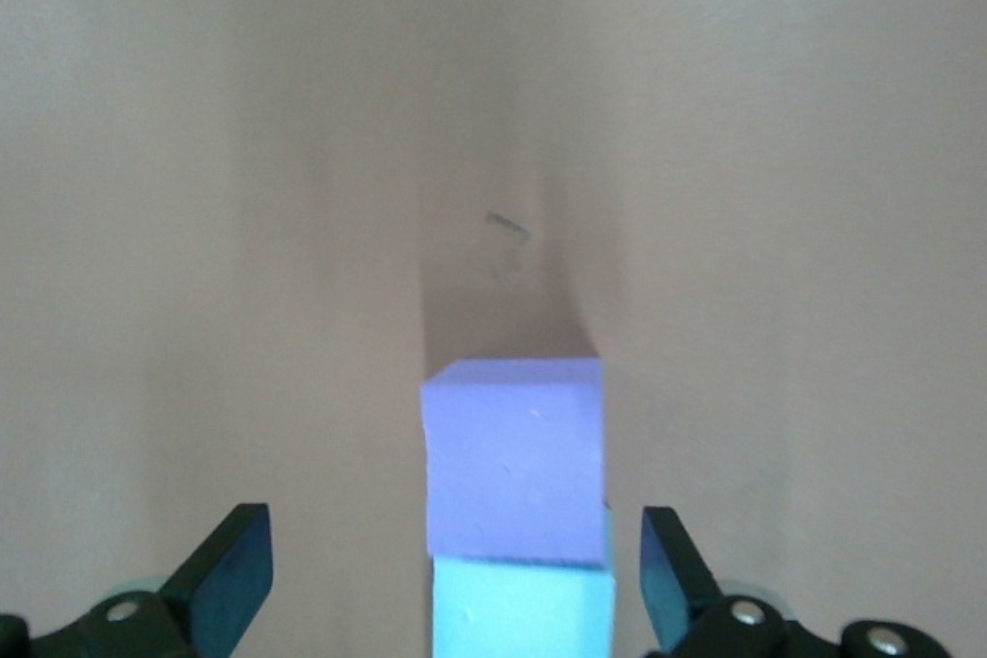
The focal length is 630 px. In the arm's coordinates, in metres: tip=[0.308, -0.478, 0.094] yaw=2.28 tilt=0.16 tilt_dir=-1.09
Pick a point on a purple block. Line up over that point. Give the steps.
Purple block: pixel (513, 426)
Where the gripper would land: (484, 486)
Offset right in the picture: about 0.011 m
Offset up in the picture: about 0.020 m
Picture right, in the arm's axes = (cos(yaw), sin(yaw)) = (cos(2.28), sin(2.28)) = (-0.651, 0.759)
Picture up, in the arm's axes = (-sin(yaw), cos(yaw)) = (-0.759, -0.651)
Move = offset right * picture right + offset up * picture up = 0.011 * (-0.651, 0.759) + 0.020 * (-0.759, -0.651) = (-0.022, -0.005) m
Goal = tip + move = (0.308, -0.478) + (-0.022, -0.005) = (0.286, -0.483) m
Length of the move = sqrt((-0.022)^2 + (-0.005)^2) = 0.023 m
Already lined up (within 0.02 m)? 0.023 >= 0.02, so no
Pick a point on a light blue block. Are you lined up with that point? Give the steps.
Light blue block: pixel (513, 623)
Where the gripper would land: (484, 486)
Offset right in the picture: about 0.009 m
Offset up in the picture: about -0.046 m
Picture right, in the arm's axes = (cos(yaw), sin(yaw)) = (cos(2.28), sin(2.28)) = (-0.651, 0.759)
Picture up, in the arm's axes = (-sin(yaw), cos(yaw)) = (-0.759, -0.651)
Move = offset right * picture right + offset up * picture up = 0.009 * (-0.651, 0.759) + (-0.046) * (-0.759, -0.651) = (0.029, 0.037) m
Goal = tip + move = (0.308, -0.478) + (0.029, 0.037) = (0.337, -0.441) m
Length of the move = sqrt(0.029^2 + 0.037^2) = 0.047 m
Lined up (within 0.02 m)? 0.047 >= 0.02, so no
